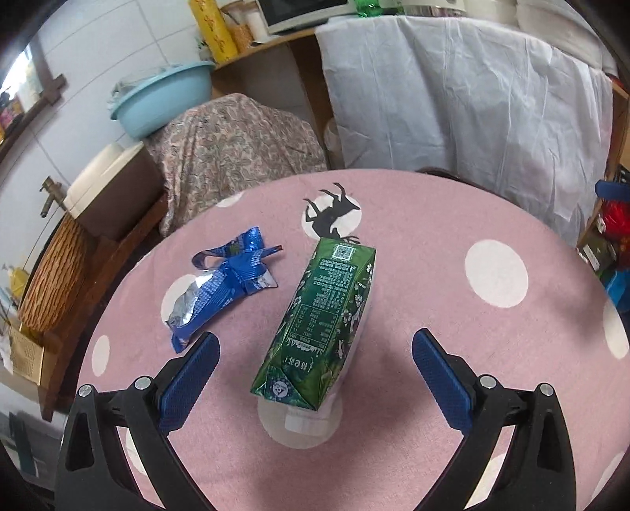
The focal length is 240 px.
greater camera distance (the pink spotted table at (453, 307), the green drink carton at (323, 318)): The pink spotted table.
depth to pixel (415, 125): 48.0 centimeters.
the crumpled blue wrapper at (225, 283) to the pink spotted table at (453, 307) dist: 19.4 centimeters.
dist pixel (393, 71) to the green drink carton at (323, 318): 56.3 centimeters.
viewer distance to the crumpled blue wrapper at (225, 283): 20.1 centimeters.
